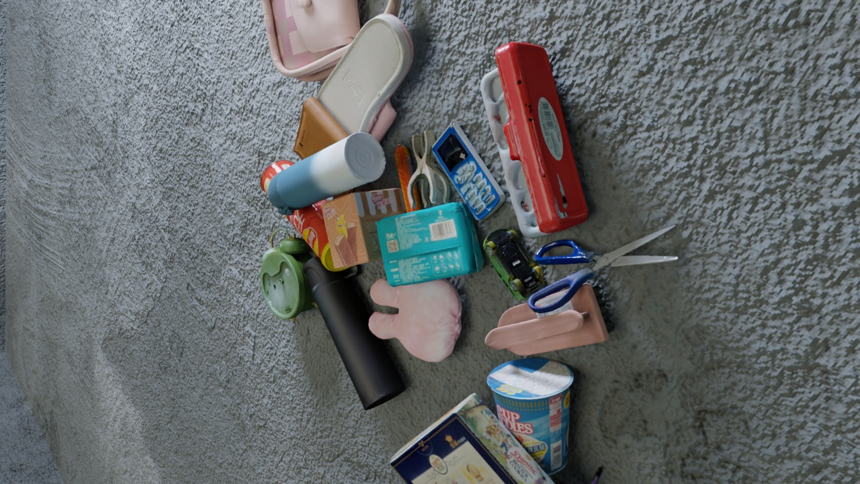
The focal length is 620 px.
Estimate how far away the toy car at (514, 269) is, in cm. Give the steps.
Edges: (493, 231), (534, 292)
Actual span across the view: about 8.8 cm
Span in the image = sqrt((534 - 493)^2 + (292 - 231)^2) = 73 px
Depth = focal length * actual span / span in the image = 620 * 8.8 / 73 = 74.7 cm
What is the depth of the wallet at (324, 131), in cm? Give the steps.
Edges: (307, 98), (343, 138)
Actual span across the view: about 7.9 cm
Span in the image = sqrt((343 - 307)^2 + (138 - 98)^2) = 54 px
Depth = focal length * actual span / span in the image = 620 * 7.9 / 54 = 90.7 cm
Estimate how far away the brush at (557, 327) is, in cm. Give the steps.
Edges: (485, 343), (599, 307)
Actual span across the view: about 13.6 cm
Span in the image = sqrt((599 - 485)^2 + (343 - 307)^2) = 120 px
Depth = focal length * actual span / span in the image = 620 * 13.6 / 120 = 70.3 cm
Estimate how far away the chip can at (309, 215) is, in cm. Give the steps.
Edges: (269, 164), (346, 268)
Actual span across the view: about 20.3 cm
Span in the image = sqrt((346 - 269)^2 + (268 - 164)^2) = 129 px
Depth = focal length * actual span / span in the image = 620 * 20.3 / 129 = 97.6 cm
